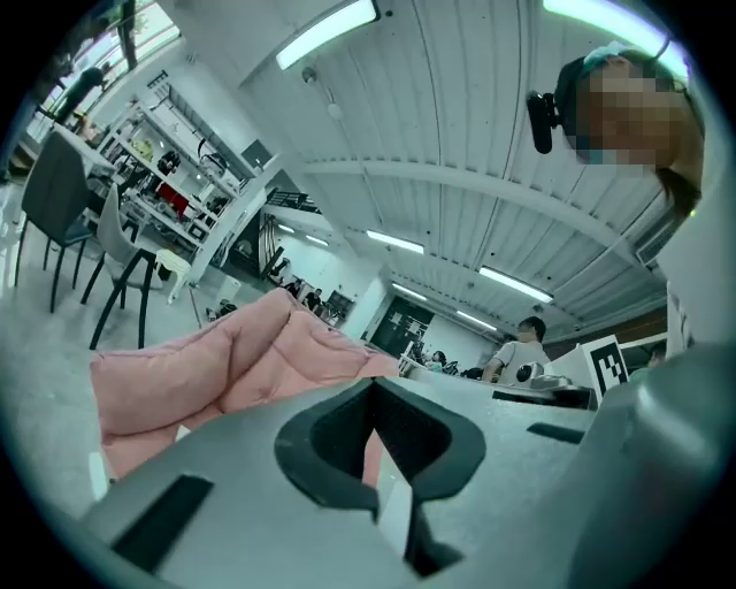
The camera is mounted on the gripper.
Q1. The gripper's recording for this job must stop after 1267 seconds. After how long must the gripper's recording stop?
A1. 1267 seconds

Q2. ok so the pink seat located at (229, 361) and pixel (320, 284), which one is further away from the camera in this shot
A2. pixel (320, 284)

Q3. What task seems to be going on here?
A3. Someone seems to be using a gripper near a padded pink piece of furniture, but the exact task isn't clear.

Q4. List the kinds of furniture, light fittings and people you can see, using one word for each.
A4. sofa, chairs, shelves, lights, people

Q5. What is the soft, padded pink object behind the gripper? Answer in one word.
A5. sofa

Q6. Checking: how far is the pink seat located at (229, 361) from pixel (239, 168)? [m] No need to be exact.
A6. 3.0

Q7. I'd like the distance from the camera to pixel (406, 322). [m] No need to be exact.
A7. 4.5

